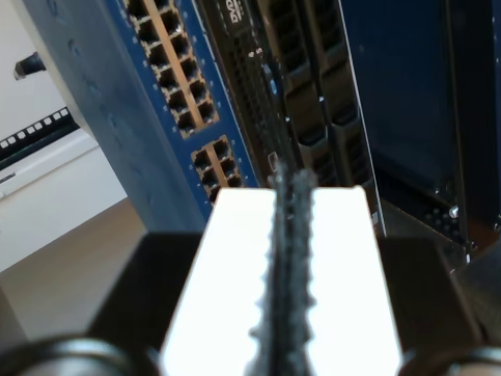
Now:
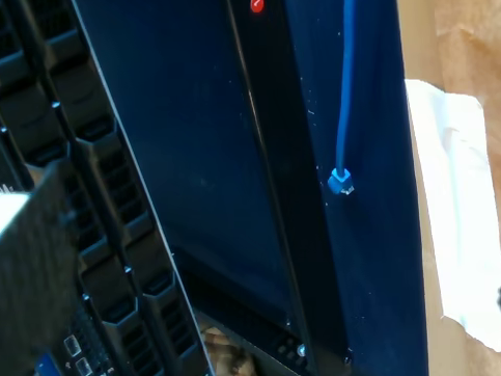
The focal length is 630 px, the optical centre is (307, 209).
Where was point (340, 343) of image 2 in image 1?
[491, 211]
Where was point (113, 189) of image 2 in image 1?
[317, 14]
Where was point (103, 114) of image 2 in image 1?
out of view
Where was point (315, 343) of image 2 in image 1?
[469, 204]
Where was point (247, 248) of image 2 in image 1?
[403, 115]
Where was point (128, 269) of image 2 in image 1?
[321, 97]
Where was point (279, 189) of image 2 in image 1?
[454, 39]
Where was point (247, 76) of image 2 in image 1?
out of view
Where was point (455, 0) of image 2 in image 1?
out of view
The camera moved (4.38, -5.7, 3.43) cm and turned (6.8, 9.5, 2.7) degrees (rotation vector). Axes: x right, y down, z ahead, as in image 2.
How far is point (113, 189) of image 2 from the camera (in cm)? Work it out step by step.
In image 1: (317, 14)
Lens distortion: small
With the camera's turn undone = (317, 14) rotated by (-6.8, -9.5, -2.7) degrees = (206, 94)
Disparity in y = 94 − 189 = -95 px
Pixels from centre = 94 − 209 = -115 px
Depth = (focal length × move down − pixels from centre × move ahead) ÷ disparity = (630 × (-5.7) − (-115) × 3.43) ÷ (-95) = (-3591 − (-394.45)) ÷ (-95) = -3196.55 ÷ (-95) = 33.6 cm
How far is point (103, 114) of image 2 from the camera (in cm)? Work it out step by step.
In image 1: out of view, so can't triangulate
Depth by eye ≈ 32.6 cm
